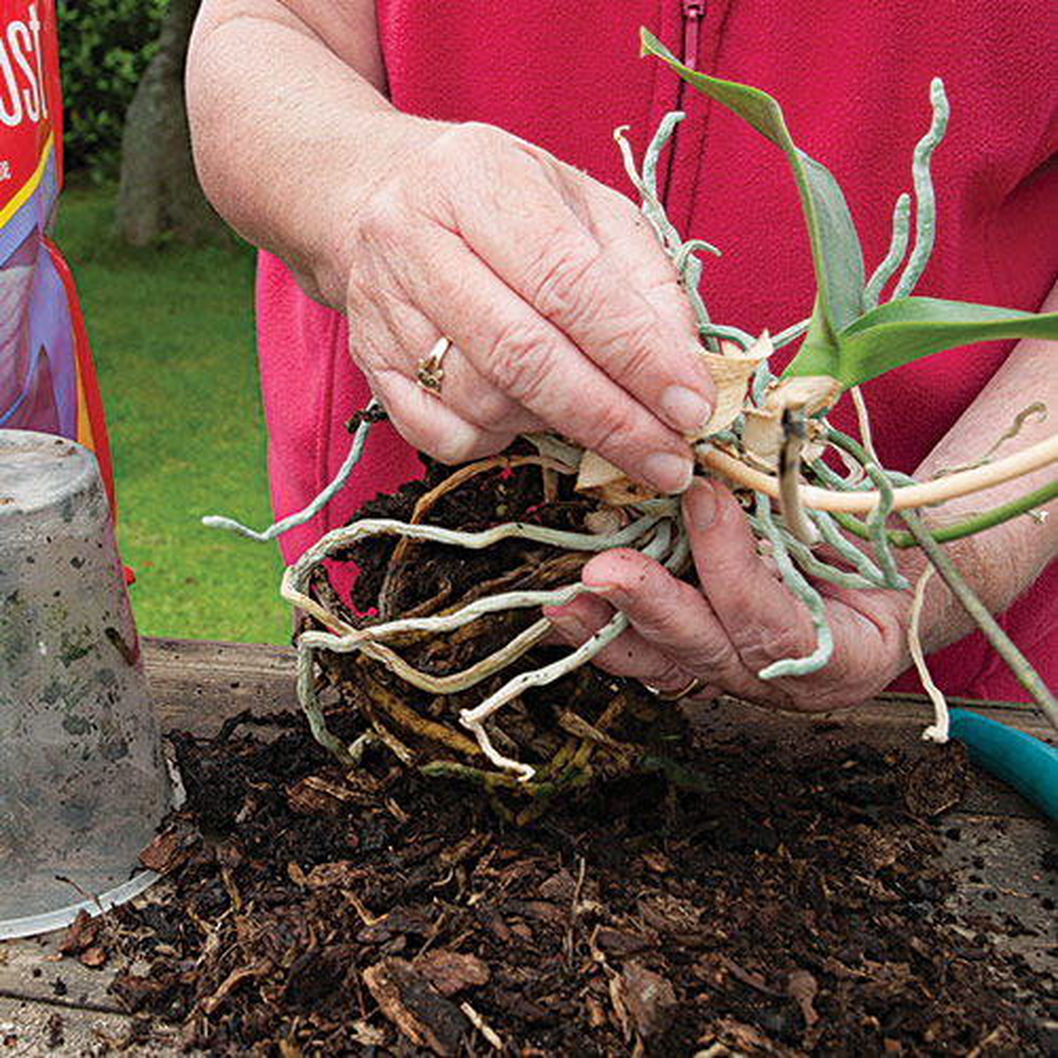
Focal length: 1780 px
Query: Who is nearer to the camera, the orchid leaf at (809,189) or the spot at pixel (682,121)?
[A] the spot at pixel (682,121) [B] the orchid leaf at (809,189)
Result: B
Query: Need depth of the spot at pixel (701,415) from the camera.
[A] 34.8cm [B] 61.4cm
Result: B
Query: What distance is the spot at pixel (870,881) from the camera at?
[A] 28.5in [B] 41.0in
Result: A
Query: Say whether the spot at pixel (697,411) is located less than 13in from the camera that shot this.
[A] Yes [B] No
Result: B
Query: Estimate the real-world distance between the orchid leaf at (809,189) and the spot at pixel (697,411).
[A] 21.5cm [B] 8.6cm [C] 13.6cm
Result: B
